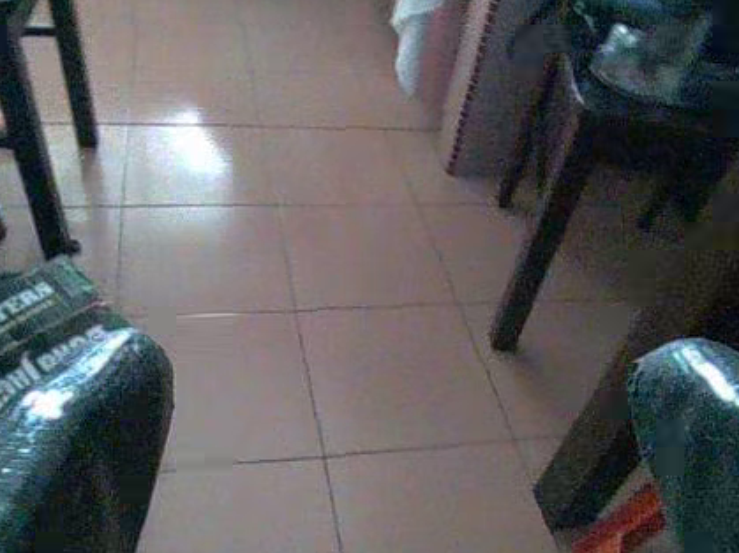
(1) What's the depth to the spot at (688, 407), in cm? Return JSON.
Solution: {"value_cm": 8.7}
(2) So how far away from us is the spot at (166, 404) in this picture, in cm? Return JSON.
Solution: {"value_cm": 10.0}
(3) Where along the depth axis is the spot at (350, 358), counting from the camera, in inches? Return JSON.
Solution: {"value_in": 40.2}
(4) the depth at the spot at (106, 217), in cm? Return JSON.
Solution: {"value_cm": 116.9}
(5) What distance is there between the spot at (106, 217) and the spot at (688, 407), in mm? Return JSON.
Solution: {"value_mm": 1186}
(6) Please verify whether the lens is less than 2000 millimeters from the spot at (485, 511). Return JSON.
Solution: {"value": true}
